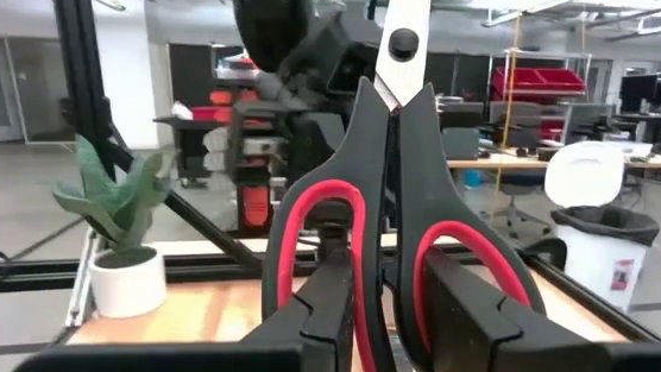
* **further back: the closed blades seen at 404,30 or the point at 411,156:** the closed blades seen at 404,30
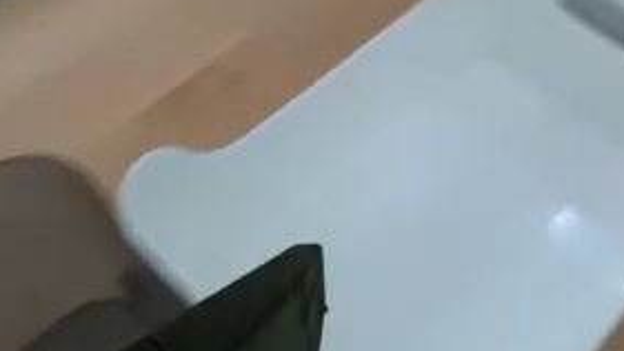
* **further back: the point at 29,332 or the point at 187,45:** the point at 187,45
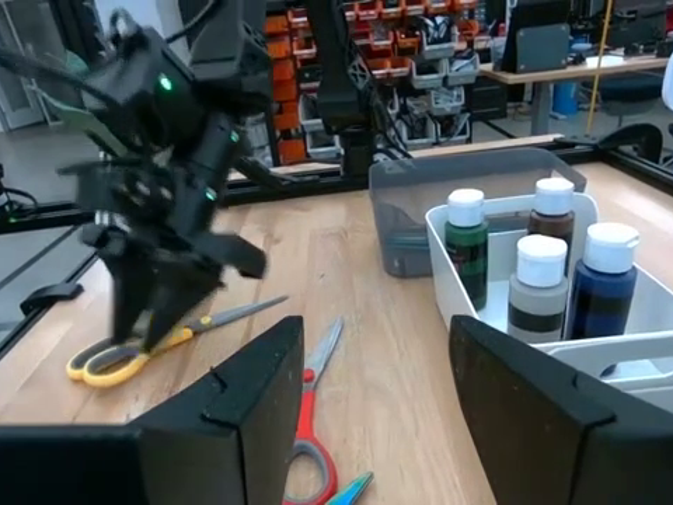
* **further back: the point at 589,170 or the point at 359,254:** the point at 589,170
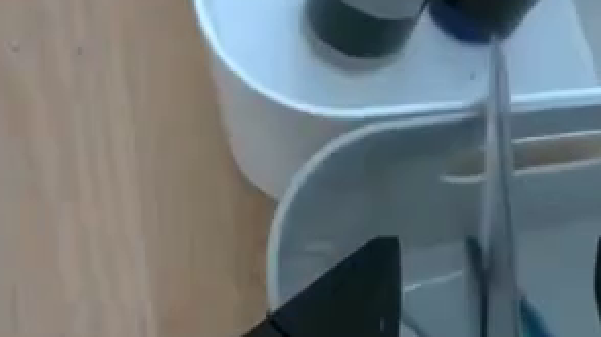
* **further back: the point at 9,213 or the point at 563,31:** the point at 563,31
